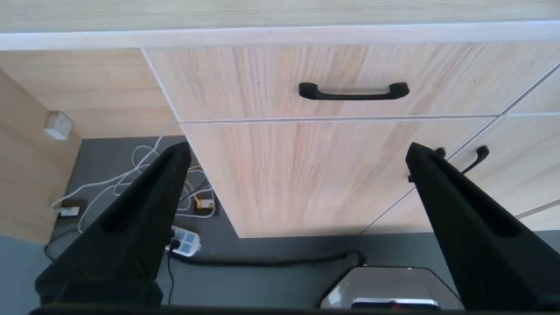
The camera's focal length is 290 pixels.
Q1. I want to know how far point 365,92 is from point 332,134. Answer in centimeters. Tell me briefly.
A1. Just about 9.8 centimetres.

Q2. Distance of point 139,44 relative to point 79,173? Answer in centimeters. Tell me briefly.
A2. About 110.7 centimetres, straight-line.

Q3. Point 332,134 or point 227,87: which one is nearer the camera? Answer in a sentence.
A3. Point 227,87 is nearer.

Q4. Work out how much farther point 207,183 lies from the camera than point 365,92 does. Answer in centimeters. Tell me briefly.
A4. Around 78.3 centimetres deeper.

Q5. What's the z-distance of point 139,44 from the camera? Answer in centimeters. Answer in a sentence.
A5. I'd say 28.1 centimetres.

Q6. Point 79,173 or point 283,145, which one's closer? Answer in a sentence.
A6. I'd say point 283,145.

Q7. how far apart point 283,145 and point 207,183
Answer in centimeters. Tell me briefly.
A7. Close to 74.1 centimetres.

